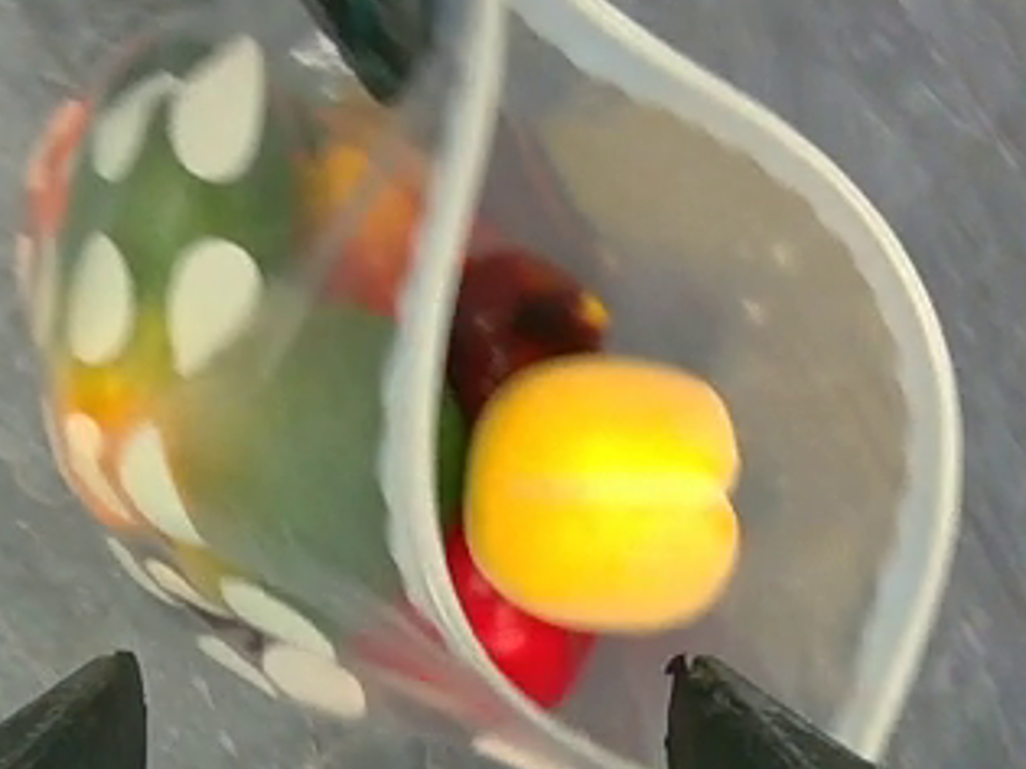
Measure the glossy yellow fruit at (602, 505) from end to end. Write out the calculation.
Actual size ≈ 5.9 cm
Endpoints: (602, 356), (602, 630)
Size in pixels = 630 − 356 = 274 px
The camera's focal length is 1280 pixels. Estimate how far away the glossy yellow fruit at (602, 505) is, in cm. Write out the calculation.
Distance from the camera = focal length × actual size ÷ size in pixels = 1280 × 5.9 ÷ 274 = 27.6 cm
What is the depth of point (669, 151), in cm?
21.0
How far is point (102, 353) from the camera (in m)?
0.280
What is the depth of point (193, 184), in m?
0.254
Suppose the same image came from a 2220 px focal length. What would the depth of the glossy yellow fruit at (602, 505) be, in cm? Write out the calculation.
Distance from the camera = focal length × actual size ÷ size in pixels = 2220 × 5.9 ÷ 274 = 47.8 cm
